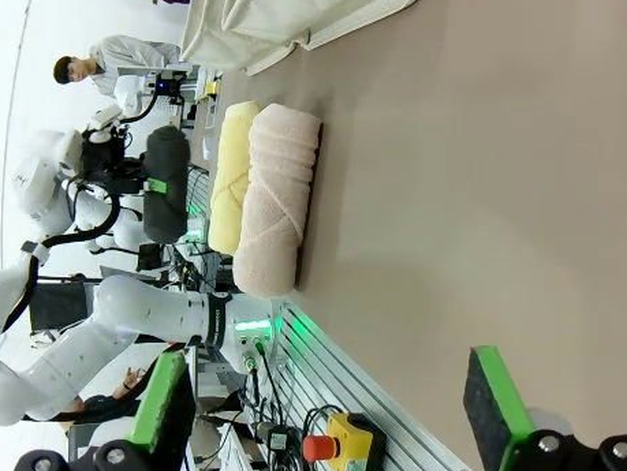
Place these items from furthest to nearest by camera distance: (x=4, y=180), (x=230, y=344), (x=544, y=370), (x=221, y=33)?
(x=4, y=180) → (x=230, y=344) → (x=221, y=33) → (x=544, y=370)

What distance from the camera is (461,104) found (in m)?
0.33

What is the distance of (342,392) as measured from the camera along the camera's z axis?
77.6 centimetres

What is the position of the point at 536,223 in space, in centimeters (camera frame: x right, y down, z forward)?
(12.4, -0.7, 25.7)

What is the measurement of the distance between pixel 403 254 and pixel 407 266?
0.01m

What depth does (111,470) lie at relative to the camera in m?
0.09

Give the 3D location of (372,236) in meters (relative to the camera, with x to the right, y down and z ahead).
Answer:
(0.051, 0.001, 0.431)

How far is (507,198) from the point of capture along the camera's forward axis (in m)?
0.28

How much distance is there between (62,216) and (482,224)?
2.767 feet

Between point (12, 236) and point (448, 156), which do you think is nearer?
point (448, 156)

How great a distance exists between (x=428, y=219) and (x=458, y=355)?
0.10 metres

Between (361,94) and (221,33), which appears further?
(221,33)

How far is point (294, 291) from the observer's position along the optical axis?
59.8 centimetres

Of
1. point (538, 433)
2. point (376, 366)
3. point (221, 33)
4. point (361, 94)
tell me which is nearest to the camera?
point (538, 433)

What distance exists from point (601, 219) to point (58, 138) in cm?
90.3

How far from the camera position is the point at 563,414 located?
8.77 inches

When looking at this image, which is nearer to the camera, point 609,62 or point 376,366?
point 609,62

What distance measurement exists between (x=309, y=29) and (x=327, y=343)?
0.52 m

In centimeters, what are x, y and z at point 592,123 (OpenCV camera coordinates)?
(14.2, -5.8, 22.2)

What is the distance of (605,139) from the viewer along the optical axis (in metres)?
0.21

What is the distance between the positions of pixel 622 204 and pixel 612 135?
35 millimetres

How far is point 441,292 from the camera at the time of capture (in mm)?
333

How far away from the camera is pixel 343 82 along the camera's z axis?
50.7cm
